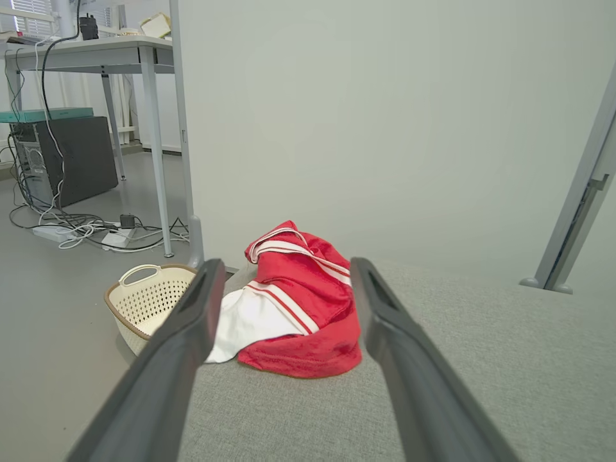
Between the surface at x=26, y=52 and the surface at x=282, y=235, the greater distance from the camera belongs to the surface at x=26, y=52.
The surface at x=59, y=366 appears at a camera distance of 0.740 m.
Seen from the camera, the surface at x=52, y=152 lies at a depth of 1.658 m.
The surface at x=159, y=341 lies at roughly 0.070 m from the camera.
